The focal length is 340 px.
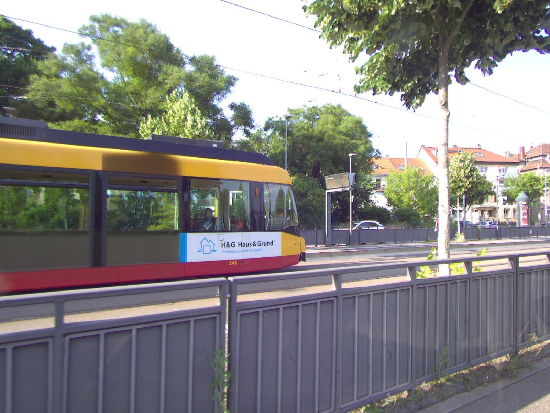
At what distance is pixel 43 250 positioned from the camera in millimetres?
6389

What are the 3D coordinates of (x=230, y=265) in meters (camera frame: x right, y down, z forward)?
(-1.11, 1.39, 8.33)

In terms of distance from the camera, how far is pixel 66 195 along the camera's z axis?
6.59 m

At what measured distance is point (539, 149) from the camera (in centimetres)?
7313

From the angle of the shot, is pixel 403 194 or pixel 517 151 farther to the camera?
pixel 517 151

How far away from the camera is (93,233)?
6821mm

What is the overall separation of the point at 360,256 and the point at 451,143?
72077 millimetres

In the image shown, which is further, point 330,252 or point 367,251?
point 367,251

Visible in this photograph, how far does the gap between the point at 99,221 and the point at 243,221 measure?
4843 mm

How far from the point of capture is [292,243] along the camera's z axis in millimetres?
9613

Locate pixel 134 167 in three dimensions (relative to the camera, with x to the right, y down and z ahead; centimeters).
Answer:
(-305, -81, 736)

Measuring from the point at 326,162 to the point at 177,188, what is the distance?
811 inches

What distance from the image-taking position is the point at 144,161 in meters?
7.44

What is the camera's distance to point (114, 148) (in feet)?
23.6

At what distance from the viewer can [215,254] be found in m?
8.14

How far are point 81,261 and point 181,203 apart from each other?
2.35 meters

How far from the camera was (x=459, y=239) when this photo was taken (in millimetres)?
20699

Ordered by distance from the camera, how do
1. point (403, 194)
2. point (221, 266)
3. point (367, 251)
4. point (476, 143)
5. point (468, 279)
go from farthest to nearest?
point (476, 143), point (403, 194), point (367, 251), point (221, 266), point (468, 279)

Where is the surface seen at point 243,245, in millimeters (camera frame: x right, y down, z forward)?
(-789, 936, 8532)

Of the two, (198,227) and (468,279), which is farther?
(198,227)

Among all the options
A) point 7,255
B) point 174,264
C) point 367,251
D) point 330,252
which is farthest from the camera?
point 367,251

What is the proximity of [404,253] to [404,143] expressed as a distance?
32761mm

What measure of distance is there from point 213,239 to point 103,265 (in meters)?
2.41
